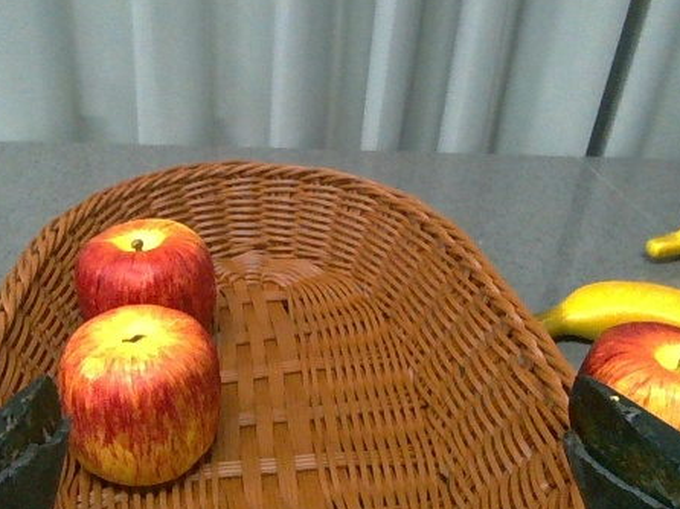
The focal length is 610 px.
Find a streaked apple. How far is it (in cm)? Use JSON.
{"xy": [139, 366], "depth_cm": 23.0}
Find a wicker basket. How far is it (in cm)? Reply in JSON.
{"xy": [383, 473], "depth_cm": 26.5}
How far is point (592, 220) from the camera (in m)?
0.517
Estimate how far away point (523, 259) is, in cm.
45.8
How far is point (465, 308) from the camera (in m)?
0.305
